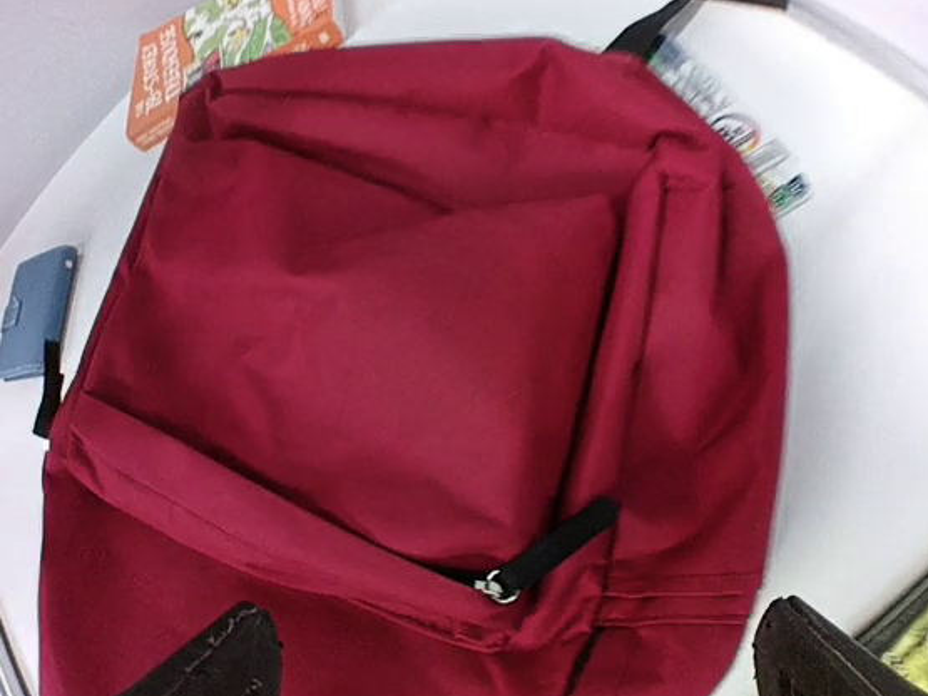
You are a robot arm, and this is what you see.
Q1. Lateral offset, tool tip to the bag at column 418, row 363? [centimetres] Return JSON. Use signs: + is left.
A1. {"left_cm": 3.9}

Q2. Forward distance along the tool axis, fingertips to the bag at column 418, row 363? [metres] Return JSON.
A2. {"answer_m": 0.119}

